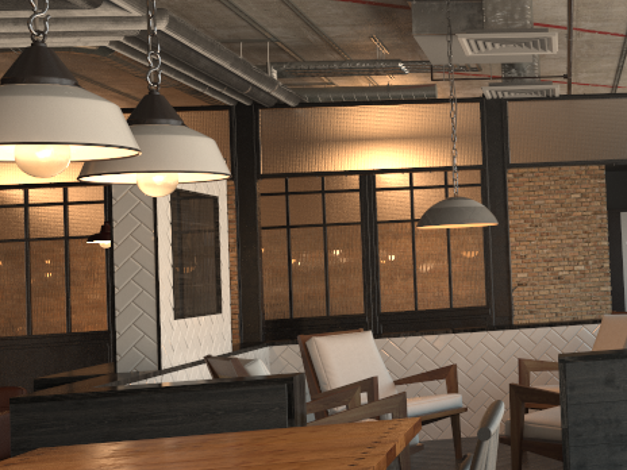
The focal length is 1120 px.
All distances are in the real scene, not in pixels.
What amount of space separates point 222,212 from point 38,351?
3.81 m

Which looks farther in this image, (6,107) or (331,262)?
(331,262)

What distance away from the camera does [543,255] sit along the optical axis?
46.8ft

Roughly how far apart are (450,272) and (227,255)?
118 inches

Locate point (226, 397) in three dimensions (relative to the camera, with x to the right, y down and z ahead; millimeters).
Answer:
(-352, 739, 5715)

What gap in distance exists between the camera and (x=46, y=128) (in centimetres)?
257

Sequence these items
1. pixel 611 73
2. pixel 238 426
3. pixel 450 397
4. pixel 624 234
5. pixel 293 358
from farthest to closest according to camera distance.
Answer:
pixel 624 234, pixel 611 73, pixel 293 358, pixel 450 397, pixel 238 426

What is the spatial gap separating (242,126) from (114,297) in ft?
10.8

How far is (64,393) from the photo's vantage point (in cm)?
586

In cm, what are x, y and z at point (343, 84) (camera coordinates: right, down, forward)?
(27, -142, 1135)

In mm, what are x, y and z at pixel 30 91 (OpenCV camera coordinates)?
(-517, -288, 2620)

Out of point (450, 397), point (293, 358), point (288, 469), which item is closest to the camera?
point (288, 469)

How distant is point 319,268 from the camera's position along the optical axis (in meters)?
11.0

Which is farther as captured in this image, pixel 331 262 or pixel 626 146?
pixel 331 262

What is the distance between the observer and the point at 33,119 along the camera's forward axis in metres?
2.58

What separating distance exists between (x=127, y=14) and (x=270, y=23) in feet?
7.07

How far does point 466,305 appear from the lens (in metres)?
10.7

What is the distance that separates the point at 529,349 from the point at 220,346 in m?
2.24

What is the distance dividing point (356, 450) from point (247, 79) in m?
5.64

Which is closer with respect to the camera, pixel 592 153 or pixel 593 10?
pixel 593 10

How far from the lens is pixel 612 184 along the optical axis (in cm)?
1662

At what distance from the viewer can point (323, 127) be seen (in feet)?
32.7

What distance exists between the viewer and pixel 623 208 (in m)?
16.6
